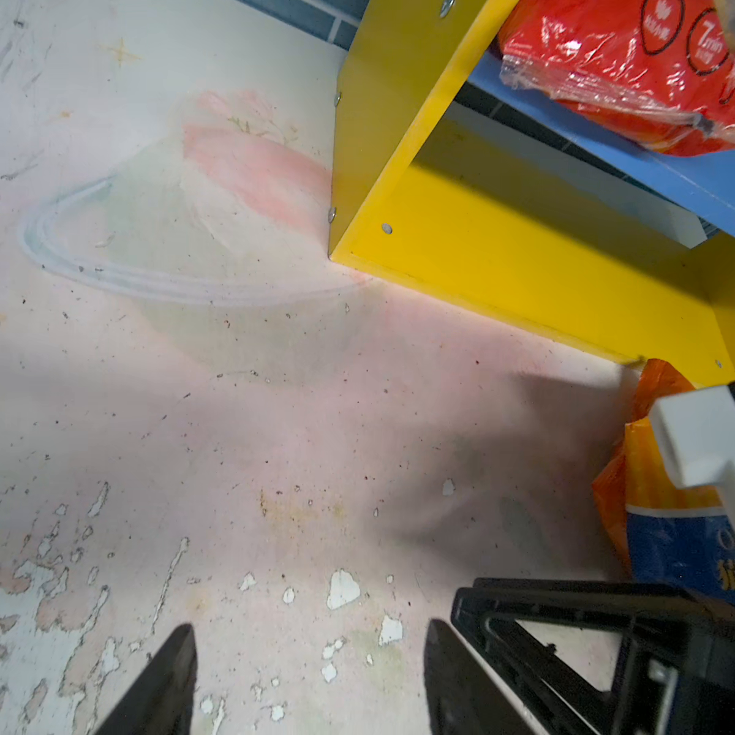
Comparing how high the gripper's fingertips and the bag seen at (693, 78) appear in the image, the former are lower.
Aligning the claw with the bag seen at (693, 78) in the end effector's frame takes 0.167 m right and 0.124 m up.
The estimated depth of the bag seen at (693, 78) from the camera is 0.176 m.
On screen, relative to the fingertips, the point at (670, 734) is lower.
